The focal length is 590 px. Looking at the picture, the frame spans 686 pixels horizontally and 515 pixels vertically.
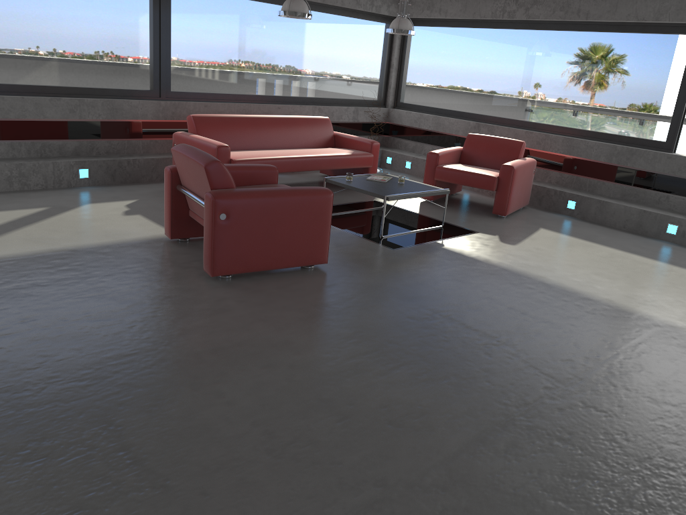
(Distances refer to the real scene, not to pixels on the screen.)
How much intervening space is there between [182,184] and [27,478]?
3.13 meters

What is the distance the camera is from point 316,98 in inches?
370

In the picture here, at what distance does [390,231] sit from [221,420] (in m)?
3.81

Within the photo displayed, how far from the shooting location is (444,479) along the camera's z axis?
8.30 ft

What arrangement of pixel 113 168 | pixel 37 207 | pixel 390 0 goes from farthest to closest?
pixel 390 0
pixel 113 168
pixel 37 207

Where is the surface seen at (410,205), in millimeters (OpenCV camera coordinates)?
(869, -663, 7590)

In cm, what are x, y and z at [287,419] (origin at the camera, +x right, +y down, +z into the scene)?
(-26, 77, 285)

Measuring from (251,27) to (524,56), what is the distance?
394cm

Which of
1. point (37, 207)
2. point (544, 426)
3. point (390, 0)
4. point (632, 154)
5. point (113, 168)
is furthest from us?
point (390, 0)

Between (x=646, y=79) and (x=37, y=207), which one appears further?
(x=646, y=79)

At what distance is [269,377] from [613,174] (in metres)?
6.27

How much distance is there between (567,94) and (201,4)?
5096 millimetres

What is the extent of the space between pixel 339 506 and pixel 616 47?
24.4ft

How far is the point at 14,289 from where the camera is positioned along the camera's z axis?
13.1ft

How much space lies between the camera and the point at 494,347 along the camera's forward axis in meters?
3.82

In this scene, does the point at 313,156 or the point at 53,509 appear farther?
the point at 313,156

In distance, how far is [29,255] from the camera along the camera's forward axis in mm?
4604

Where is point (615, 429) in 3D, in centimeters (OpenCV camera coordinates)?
(139, 88, 303)

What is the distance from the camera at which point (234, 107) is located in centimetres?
834

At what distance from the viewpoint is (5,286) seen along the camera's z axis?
13.1ft

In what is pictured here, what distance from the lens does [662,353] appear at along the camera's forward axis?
3979 millimetres

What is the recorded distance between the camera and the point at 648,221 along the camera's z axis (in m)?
7.18

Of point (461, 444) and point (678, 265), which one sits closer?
point (461, 444)
